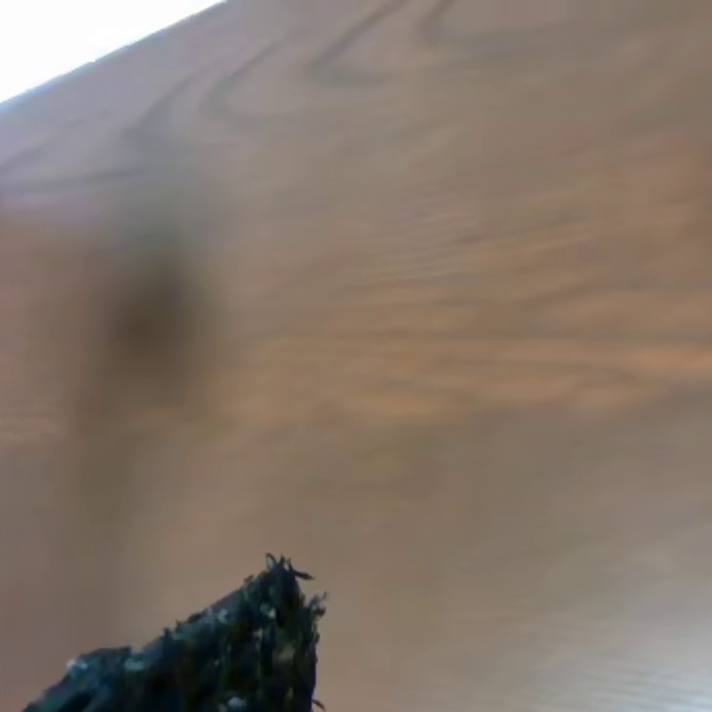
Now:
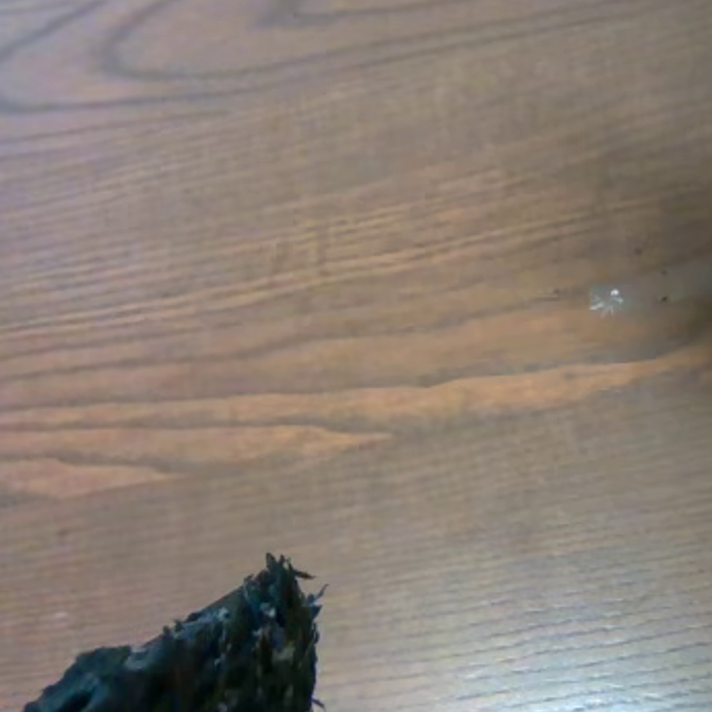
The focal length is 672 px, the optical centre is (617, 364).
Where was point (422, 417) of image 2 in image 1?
[700, 376]
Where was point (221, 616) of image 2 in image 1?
on the gripper
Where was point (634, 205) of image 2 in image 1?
out of view
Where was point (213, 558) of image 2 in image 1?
[499, 486]
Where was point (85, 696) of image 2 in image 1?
on the gripper
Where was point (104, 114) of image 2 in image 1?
[428, 78]
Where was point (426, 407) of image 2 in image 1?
[705, 366]
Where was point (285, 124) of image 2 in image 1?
[583, 81]
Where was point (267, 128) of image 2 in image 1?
[566, 86]
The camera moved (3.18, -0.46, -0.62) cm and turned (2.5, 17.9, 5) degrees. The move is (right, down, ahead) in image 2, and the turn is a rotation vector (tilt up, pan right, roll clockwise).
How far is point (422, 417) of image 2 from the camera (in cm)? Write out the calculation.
Match in image 1: (700, 376)
Lens distortion: small
With the camera's turn undone = (700, 376) rotated by (-2.5, -17.9, -5) degrees = (490, 408)
Parallax in x = 490 - 422 = 68 px
Pixels from centre = 490 - 617 = -127 px
Depth = (focal length * move right - pixels from centre * move ahead) / parallax = (672 * 3.18 - (-127) * (-0.62)) / 68 = (2136.96 - 78.74) / 68 = 2058.22 / 68 = 30.3 cm
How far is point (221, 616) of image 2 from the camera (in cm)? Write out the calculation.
Match in image 1: it moves with the camera, so can't triangulate
Estimated depth: about 7.9 cm
